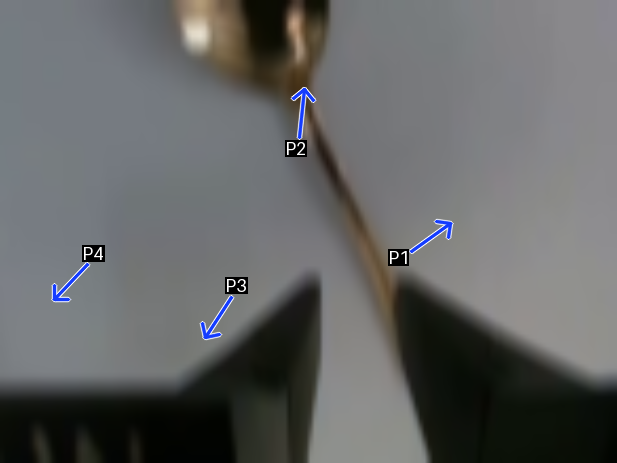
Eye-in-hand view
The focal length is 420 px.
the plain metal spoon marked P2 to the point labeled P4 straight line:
10 cm
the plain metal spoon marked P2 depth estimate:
12 cm
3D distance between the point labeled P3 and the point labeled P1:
9 cm
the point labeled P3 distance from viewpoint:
15 cm
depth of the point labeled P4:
14 cm
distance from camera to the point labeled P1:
14 cm
